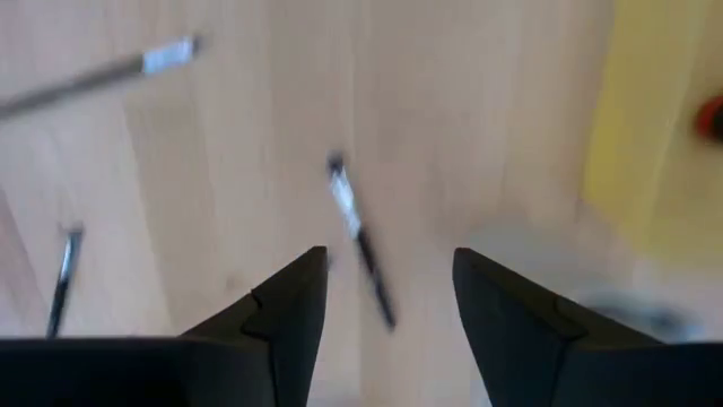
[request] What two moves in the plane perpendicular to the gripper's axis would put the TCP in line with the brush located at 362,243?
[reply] Left: 0.9 cm, then down: 5.7 cm.
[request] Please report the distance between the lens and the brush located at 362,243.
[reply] 24.4 cm.
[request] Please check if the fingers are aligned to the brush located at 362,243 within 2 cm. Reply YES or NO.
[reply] NO.
